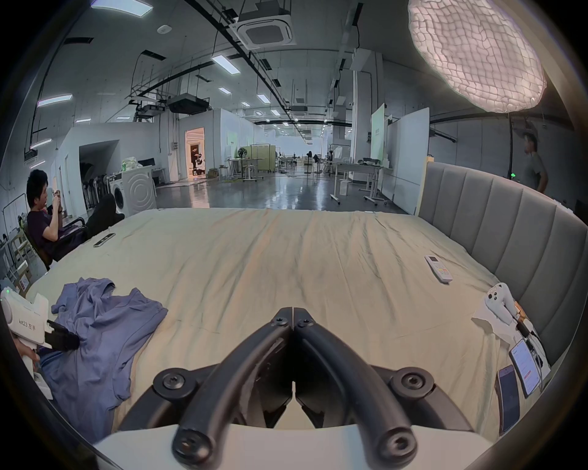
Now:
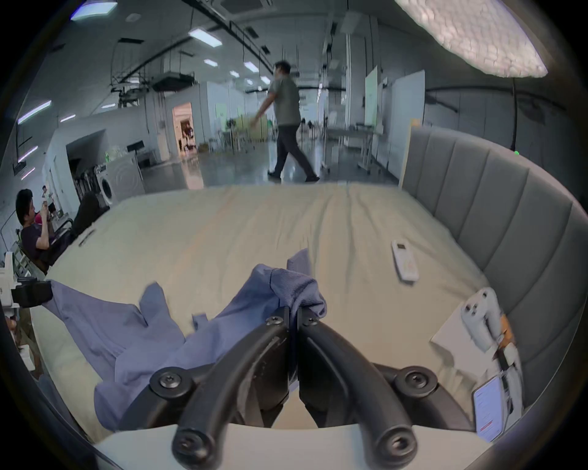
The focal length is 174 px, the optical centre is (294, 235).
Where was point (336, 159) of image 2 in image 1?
[344, 191]
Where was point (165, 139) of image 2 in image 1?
[176, 161]
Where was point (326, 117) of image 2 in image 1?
[331, 151]
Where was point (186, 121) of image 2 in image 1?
[196, 146]
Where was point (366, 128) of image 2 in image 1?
[374, 162]
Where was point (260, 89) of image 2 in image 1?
[268, 121]
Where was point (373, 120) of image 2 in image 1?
[379, 155]
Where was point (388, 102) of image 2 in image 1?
[393, 138]
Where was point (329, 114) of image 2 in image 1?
[334, 148]
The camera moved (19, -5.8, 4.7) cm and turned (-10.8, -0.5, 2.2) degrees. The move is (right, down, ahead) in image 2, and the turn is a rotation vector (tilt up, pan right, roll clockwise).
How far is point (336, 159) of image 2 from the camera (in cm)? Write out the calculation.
In image 1: (344, 191)
Lens distortion: too large to triangulate
Depth by eye: about 326.8 cm
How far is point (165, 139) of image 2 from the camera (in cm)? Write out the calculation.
In image 1: (176, 161)
Lens distortion: too large to triangulate
Depth by eye: about 512.5 cm
